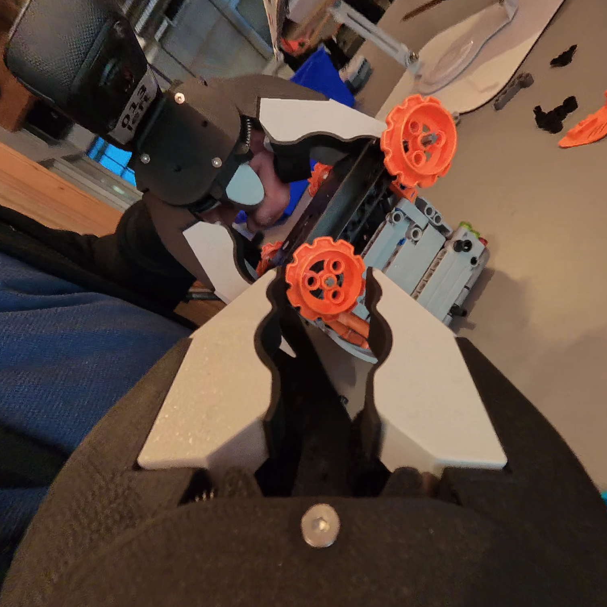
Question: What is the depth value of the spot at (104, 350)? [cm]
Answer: around 26.1 cm

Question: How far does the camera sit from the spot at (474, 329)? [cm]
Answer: around 20.1 cm

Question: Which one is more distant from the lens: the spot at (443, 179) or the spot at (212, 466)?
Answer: the spot at (443, 179)

